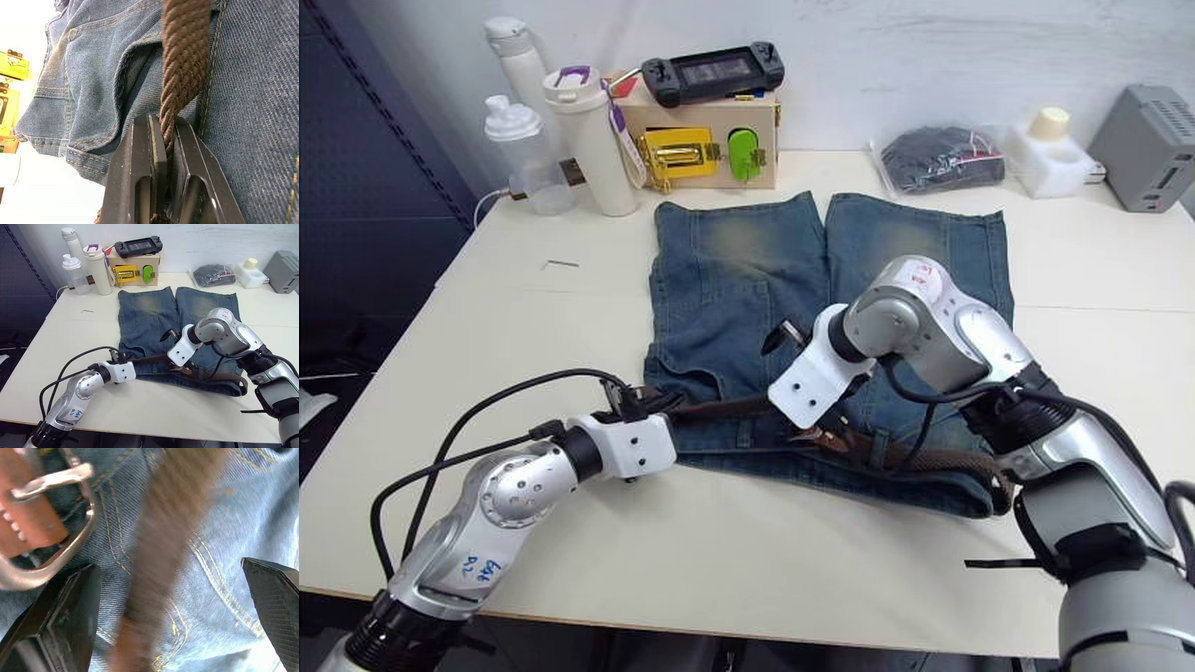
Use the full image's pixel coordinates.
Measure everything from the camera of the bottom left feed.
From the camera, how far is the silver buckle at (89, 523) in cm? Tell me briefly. Close to 8.5 cm.
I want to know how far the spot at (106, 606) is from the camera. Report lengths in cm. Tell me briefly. Depth: 10.5 cm.
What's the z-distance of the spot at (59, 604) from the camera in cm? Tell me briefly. Maybe 6.2 cm.
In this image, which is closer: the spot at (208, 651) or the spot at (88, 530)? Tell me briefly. The spot at (88, 530) is the nearer one.
